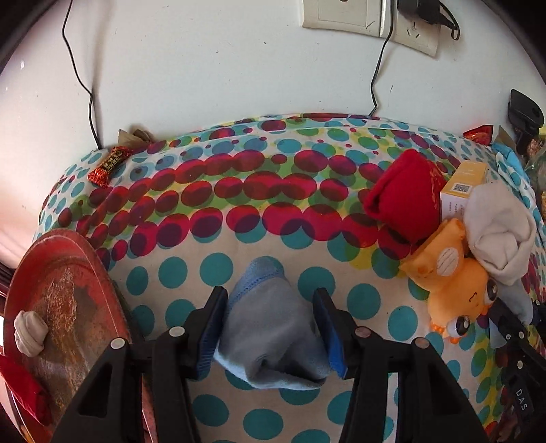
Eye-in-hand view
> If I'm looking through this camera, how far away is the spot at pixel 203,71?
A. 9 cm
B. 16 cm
B
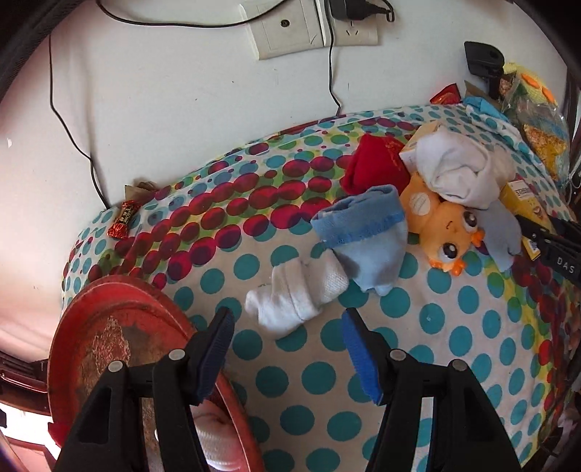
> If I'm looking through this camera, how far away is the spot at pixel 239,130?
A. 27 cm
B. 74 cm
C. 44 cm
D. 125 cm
A
